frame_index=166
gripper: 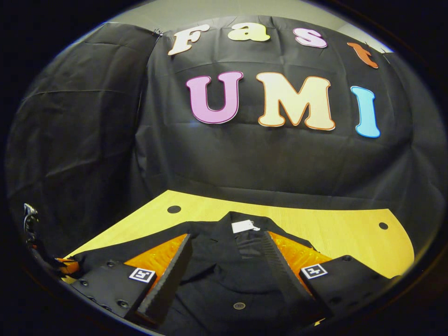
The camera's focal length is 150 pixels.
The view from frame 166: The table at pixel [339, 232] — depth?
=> 0.339m
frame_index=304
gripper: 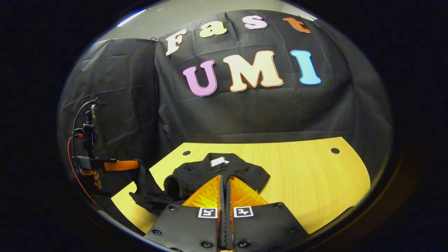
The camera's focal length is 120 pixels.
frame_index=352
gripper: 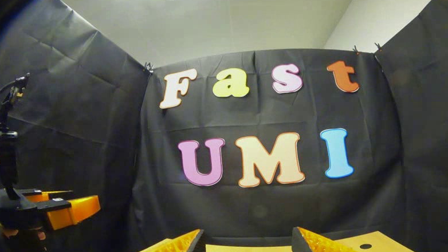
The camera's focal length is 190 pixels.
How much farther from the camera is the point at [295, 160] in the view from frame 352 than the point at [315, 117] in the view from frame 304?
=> 0.320m
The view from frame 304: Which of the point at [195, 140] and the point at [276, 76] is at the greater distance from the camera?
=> the point at [195, 140]
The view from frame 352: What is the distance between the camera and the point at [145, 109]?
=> 1.278m
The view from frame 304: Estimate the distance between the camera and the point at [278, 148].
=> 0.530m
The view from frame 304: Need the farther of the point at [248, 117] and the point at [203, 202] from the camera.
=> the point at [248, 117]
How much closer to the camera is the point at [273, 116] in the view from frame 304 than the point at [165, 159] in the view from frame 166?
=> 0.150m
